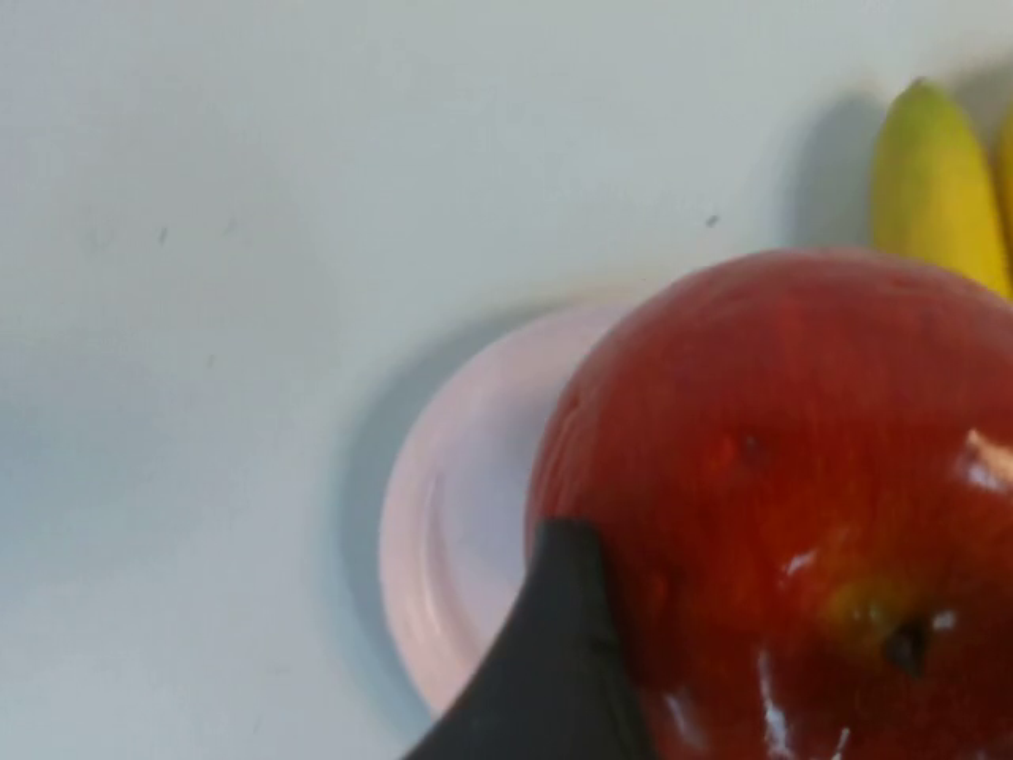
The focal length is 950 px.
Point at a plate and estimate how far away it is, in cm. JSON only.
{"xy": [451, 561], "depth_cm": 35.7}
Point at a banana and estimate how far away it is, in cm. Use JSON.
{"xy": [937, 214], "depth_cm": 29.1}
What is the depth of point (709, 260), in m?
0.342
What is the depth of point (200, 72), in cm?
37.9
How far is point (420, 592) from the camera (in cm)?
35.2
